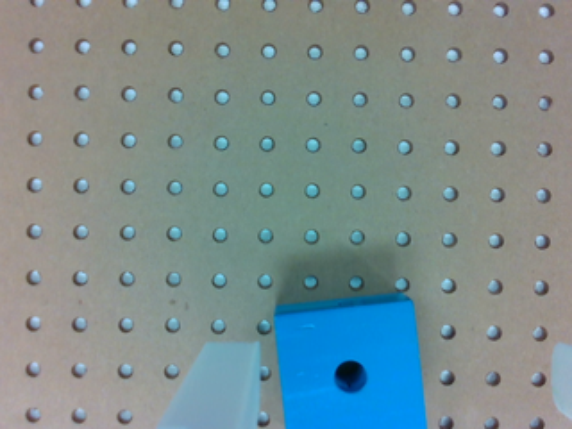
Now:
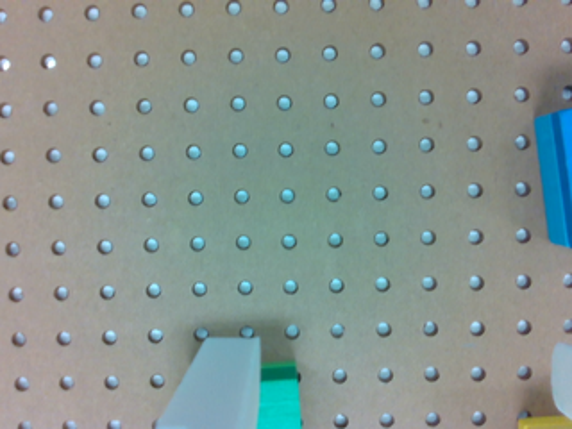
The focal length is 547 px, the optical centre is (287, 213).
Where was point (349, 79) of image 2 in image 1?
[98, 258]
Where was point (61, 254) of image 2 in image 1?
out of view
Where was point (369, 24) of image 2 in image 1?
[120, 206]
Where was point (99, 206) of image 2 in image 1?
out of view
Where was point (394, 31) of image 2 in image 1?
[144, 214]
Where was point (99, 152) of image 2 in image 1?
out of view
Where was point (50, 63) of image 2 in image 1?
out of view
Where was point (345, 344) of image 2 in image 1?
out of view
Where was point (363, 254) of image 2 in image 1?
out of view
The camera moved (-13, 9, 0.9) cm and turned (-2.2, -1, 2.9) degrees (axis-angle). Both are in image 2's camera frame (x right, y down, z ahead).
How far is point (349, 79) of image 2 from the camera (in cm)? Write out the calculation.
Match in image 1: (98, 258)
Lens distortion: small
With the camera's turn undone = (98, 258) rotated by (2.2, 1, -2.9) degrees = (111, 246)
Disparity in x = 111 - 349 = -238 px
Pixels from centre = 111 - 287 = -176 px
Depth = (focal length × move right - pixels from centre × move ahead) / disparity = (547 × (-13) - (-176) × 0.9) / (-238) = (-7111 - (-158.4)) / (-238) = -6952.6 / (-238) = 29.2 cm
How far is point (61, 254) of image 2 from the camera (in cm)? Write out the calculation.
Match in image 1: out of view, so can't triangulate
Depth by eye ≈ 30.2 cm
